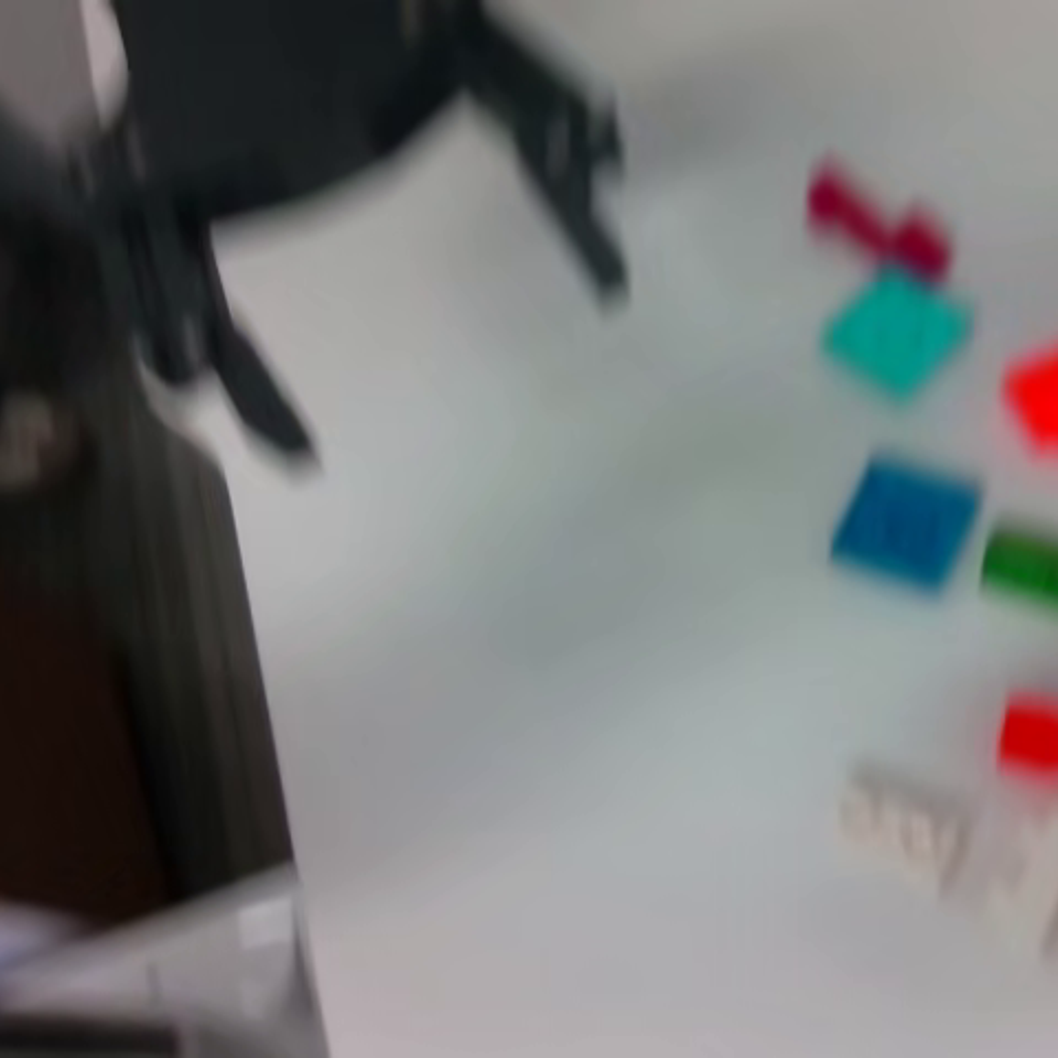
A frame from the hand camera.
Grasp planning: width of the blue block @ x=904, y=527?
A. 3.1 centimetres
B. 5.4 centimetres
A. 3.1 centimetres
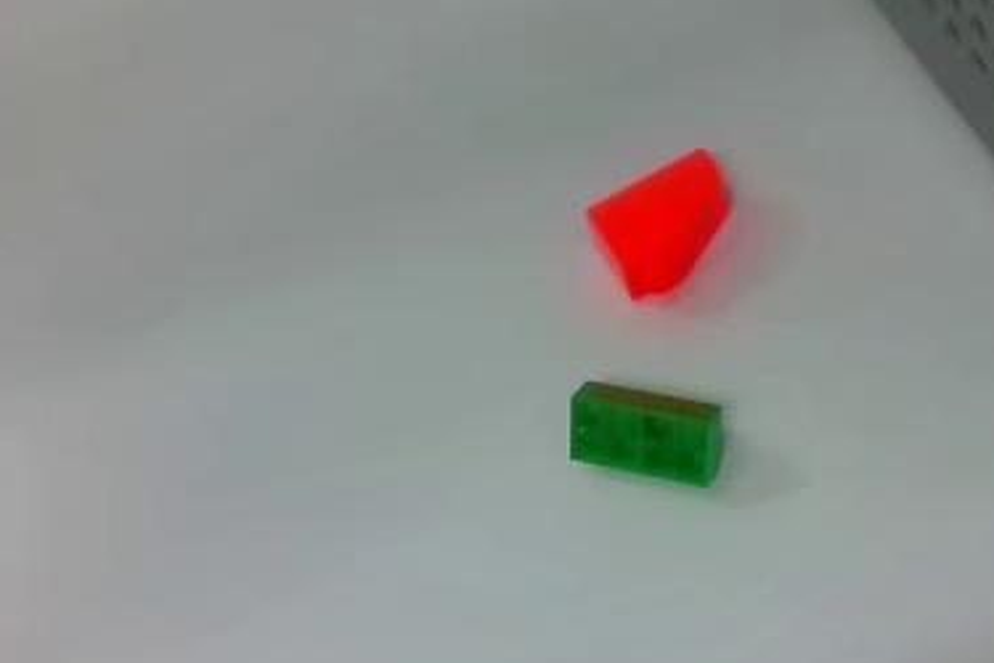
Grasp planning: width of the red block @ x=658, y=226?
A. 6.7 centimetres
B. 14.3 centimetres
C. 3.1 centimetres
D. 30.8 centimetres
C. 3.1 centimetres
